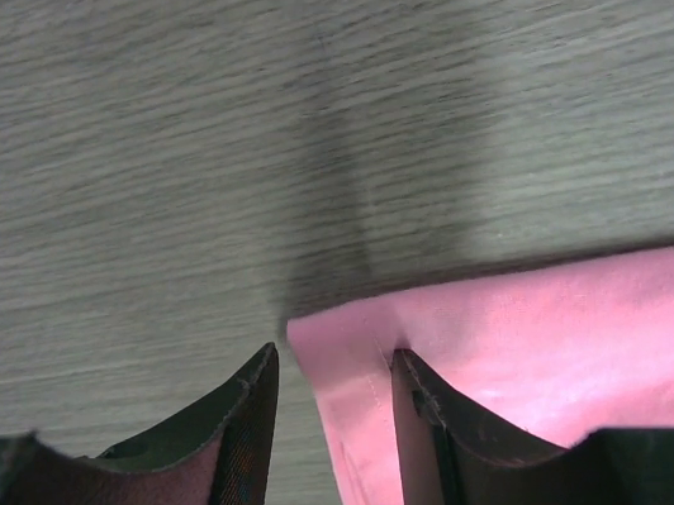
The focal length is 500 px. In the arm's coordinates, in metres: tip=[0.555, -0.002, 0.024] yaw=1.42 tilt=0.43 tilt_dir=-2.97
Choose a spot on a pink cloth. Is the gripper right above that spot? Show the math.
Pink cloth: pixel (634, 339)
Spot straight below the gripper: (339, 349)
Error right in the image: about 0.082 m
Error up in the image: about 0.011 m
Image right, in the arm's axes = (cos(yaw), sin(yaw)) = (cos(1.42), sin(1.42)) = (0.150, 0.989)
Image up, in the arm's axes = (-sin(yaw), cos(yaw)) = (-0.989, 0.150)
Move = error right * image right + error up * image up = 0.082 * (0.150, 0.989) + 0.011 * (-0.989, 0.150) = (0.001, 0.083) m
New position = tip + move = (0.555, -0.002) + (0.001, 0.083) = (0.556, 0.081) m
Length of the move = sqrt(0.001^2 + 0.083^2) = 0.083 m
Lined up (within 0.02 m)? 0.083 >= 0.02, so no
